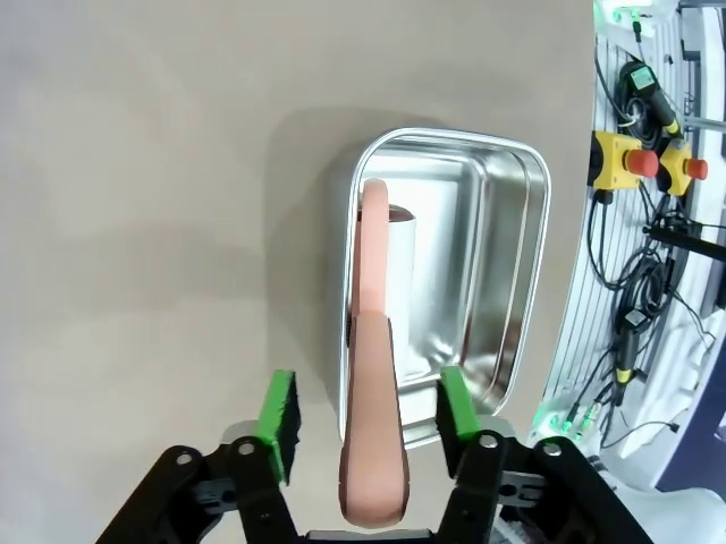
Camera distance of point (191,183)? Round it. ~20 centimetres.
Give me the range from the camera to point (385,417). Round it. ~12 centimetres.
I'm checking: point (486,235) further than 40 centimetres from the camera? No.
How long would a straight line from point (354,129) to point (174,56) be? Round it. ~11 centimetres.
